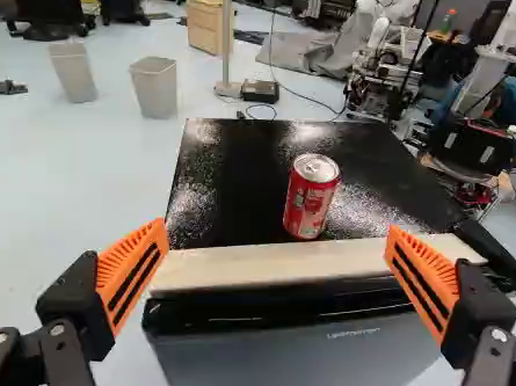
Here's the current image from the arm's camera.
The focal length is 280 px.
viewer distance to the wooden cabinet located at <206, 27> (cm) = 328.3
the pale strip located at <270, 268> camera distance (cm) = 33.7
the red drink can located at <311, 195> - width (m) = 0.057
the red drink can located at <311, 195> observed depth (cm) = 32.5
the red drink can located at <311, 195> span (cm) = 11.7
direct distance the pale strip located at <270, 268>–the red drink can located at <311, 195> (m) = 0.104
